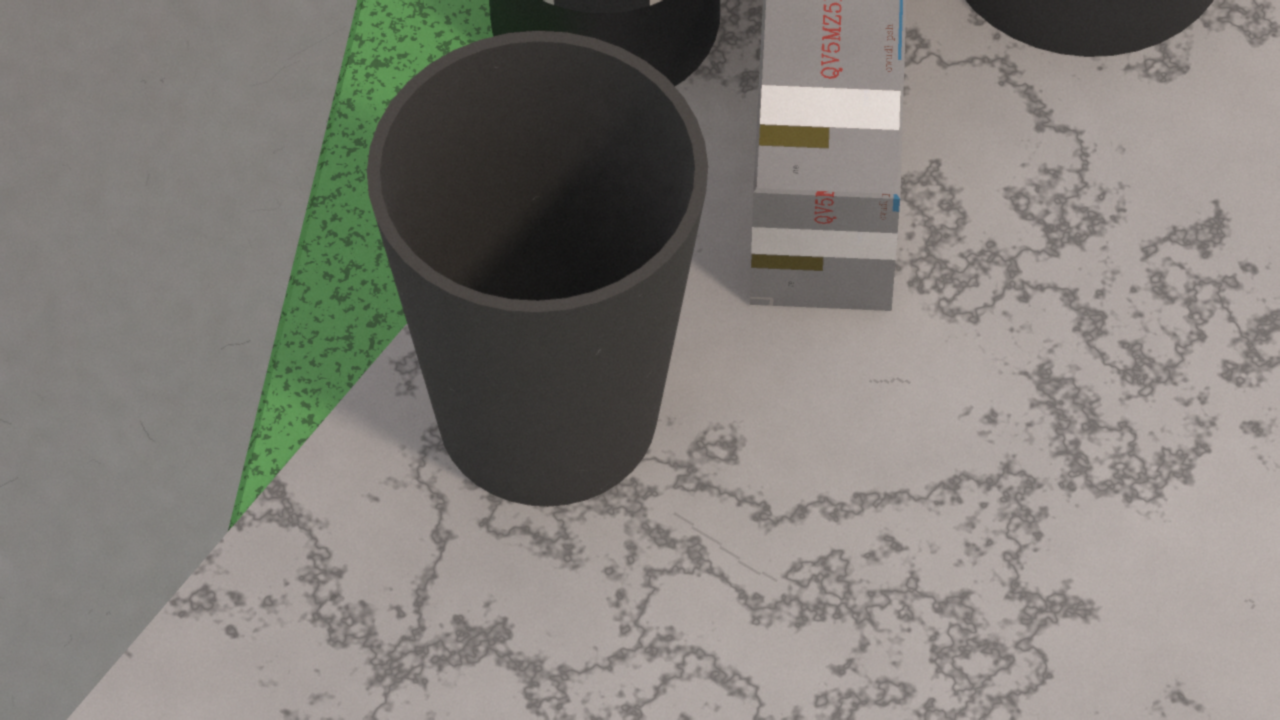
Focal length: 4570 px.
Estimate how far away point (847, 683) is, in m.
1.082
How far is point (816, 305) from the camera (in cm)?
113.7
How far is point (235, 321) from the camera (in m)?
1.902
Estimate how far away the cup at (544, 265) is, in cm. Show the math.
Actual size ≈ 7.2 cm
Endpoints: (403, 308), (699, 220)
Size in the image = √((699 - 403)² + (308 - 220)²) = 309 px
Depth = focal length × actual size / size in the image = 4570 × 7.2 / 309 = 106.5 cm
